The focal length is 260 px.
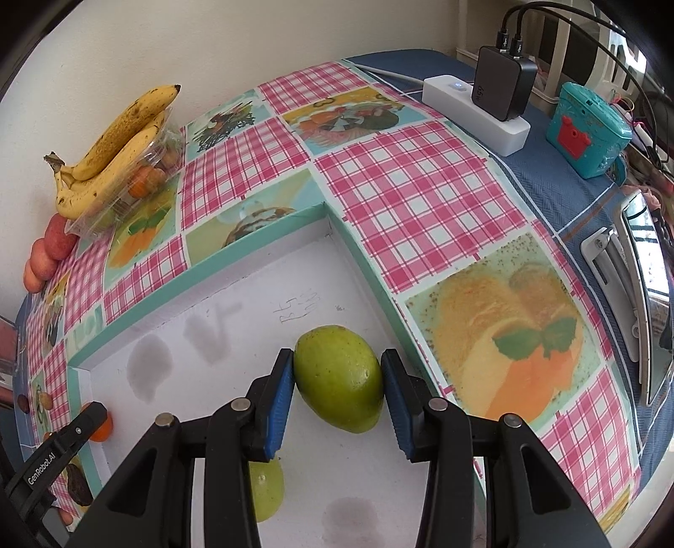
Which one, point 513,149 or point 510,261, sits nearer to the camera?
point 510,261

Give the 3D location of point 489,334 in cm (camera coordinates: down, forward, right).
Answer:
(2.6, 13.0, 8.9)

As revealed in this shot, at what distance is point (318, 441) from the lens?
123mm

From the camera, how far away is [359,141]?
0.617 ft

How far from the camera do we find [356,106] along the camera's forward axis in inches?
8.67

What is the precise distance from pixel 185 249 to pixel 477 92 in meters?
0.287

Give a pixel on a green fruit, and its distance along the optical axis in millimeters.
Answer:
(338,379), 98 millimeters

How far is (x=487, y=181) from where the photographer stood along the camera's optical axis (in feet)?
0.534

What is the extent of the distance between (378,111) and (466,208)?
0.134 meters

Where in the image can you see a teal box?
(589, 130)

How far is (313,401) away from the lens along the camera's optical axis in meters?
0.104

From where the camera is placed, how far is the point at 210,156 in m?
0.232

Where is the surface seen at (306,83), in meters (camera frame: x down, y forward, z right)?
(-0.277, 0.264, -0.040)

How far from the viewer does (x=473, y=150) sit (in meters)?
0.170

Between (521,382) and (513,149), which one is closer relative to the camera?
(521,382)

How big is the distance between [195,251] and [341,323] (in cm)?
12.7

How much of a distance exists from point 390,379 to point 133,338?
0.201m

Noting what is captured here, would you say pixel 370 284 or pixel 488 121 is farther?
pixel 488 121

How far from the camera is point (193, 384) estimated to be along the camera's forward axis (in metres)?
0.145

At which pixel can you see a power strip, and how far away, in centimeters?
[475,114], 16.9 centimeters
